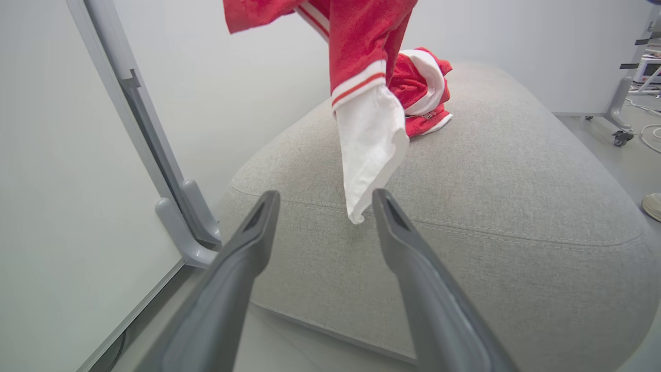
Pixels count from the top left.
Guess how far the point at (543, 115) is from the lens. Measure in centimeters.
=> 41.6
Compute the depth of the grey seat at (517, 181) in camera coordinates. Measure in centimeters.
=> 27.4
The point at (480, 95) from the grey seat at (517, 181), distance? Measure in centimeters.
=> 30.7
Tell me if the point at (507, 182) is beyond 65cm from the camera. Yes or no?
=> no
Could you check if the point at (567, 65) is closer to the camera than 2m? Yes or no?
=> yes
